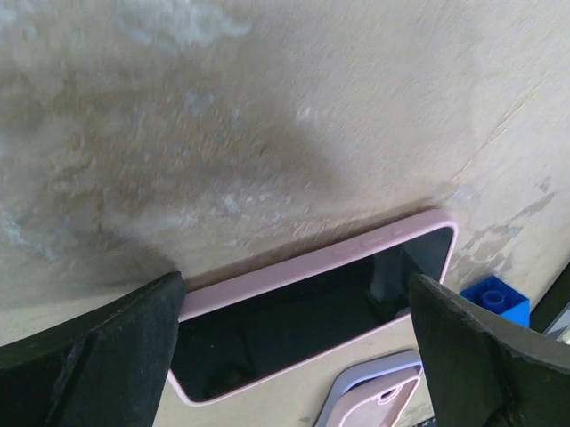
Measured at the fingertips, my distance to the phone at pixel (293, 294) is 1 in.
